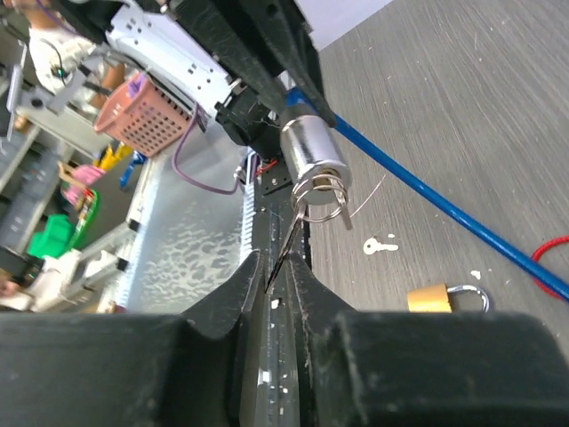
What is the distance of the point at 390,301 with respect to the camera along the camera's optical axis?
1.262 feet

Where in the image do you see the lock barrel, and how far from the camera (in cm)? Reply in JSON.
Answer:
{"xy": [311, 153], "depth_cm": 15.3}

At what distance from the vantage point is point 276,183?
606 mm

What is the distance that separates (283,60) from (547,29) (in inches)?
15.94

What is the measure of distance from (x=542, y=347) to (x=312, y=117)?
15.3cm

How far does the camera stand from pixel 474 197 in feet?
1.25

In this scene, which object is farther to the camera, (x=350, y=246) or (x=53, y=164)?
(x=53, y=164)

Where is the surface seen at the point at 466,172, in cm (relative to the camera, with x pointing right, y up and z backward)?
(21.6, 5.2, -40.1)

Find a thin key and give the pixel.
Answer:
[284,245]

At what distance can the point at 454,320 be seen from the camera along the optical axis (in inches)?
1.36

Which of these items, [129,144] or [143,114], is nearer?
[143,114]

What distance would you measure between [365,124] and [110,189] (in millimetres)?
1015

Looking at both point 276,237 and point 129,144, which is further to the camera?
point 129,144

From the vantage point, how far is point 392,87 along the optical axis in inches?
21.81

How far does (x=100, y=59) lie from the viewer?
0.80 m

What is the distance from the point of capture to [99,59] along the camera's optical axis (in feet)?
2.62

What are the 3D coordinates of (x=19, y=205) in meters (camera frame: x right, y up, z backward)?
(-2.644, 0.126, -3.504)

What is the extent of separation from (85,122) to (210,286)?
13.369 feet

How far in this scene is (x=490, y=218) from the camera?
0.36 meters
